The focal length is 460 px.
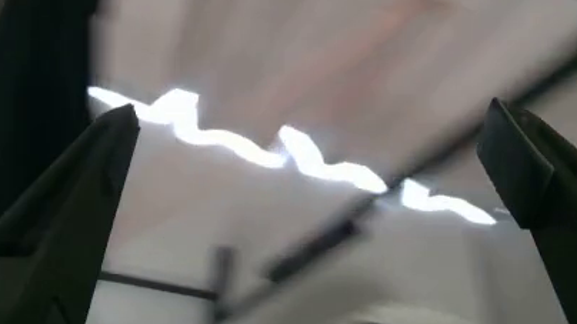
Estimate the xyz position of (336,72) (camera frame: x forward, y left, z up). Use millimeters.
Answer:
(940, -97, 185)

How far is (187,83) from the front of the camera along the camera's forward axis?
1.00 meters

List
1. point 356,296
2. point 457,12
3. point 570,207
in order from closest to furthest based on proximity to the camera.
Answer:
point 570,207, point 457,12, point 356,296

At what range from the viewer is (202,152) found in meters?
1.24

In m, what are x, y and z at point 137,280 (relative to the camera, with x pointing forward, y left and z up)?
(1.080, 0.350, -0.273)

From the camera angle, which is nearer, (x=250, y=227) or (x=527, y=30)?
(x=527, y=30)

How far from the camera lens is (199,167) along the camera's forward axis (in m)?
1.22

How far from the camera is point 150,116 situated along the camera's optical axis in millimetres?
1134

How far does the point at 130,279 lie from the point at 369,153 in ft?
2.16

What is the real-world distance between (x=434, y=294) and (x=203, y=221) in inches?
28.60

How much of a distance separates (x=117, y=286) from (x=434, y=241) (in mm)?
932

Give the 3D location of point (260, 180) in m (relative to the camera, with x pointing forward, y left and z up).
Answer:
(1.279, 0.078, -0.049)

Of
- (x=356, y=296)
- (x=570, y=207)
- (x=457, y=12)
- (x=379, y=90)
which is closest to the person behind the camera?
(x=570, y=207)

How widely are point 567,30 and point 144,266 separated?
0.99 meters

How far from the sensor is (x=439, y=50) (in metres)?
0.87

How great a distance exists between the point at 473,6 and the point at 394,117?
0.35 m

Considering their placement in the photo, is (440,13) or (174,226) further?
(174,226)

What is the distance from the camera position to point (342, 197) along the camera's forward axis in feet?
4.47

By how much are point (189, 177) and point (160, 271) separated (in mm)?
245

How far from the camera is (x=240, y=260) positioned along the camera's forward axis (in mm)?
1188

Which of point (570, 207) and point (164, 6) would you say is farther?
point (164, 6)

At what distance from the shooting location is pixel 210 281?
114.2 cm

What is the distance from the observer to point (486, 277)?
1.51 meters
